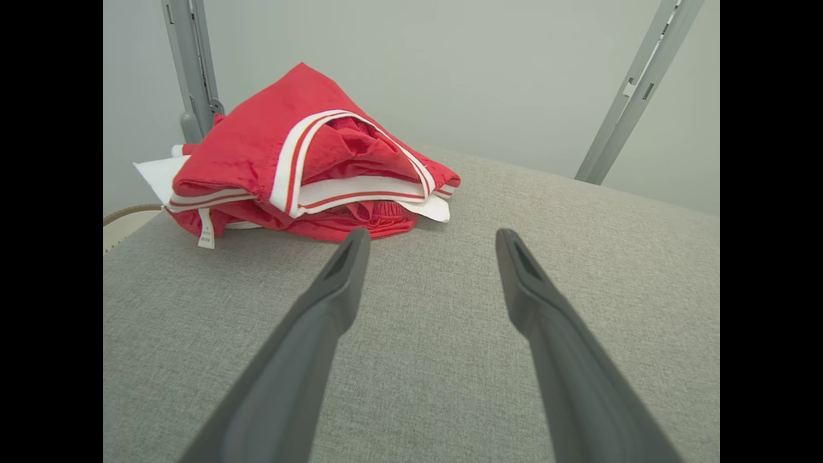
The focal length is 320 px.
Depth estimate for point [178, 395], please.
around 19.0 cm
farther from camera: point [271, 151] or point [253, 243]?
point [253, 243]
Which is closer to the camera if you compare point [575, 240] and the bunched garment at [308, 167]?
the bunched garment at [308, 167]
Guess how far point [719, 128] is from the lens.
around 65.5 cm
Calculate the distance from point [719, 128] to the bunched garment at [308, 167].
around 90.5 cm
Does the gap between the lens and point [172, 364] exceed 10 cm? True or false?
true
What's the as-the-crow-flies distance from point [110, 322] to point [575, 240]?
around 41.3 cm
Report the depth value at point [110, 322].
around 21.5 cm
